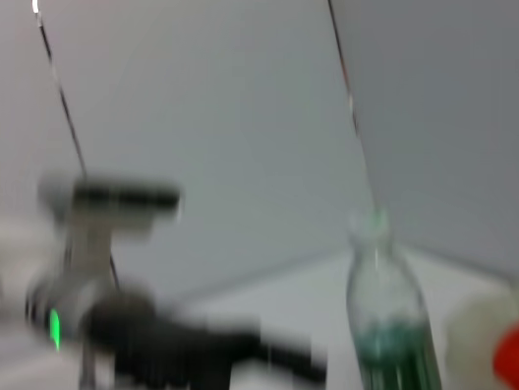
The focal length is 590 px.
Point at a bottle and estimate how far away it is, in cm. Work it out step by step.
Position in the image: (390, 329)
Opposite edges: (349, 319), (423, 304)
Size in pixels = √((423 - 349)² + (319 - 304)²) = 76 px
Actual size ≈ 5.5 cm
Distance from the camera = focal length × actual size / size in pixels = 590 × 5.5 / 76 = 42.7 cm
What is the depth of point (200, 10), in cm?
81.6
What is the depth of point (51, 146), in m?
0.771
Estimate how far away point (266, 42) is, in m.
0.854
